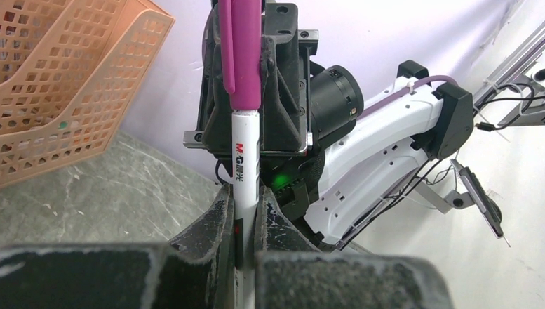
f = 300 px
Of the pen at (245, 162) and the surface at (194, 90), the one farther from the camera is the surface at (194, 90).
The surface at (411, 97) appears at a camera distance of 14.3 inches.
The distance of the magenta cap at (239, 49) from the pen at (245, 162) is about 1.5 inches.
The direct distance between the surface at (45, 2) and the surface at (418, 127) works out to 21.8 inches.
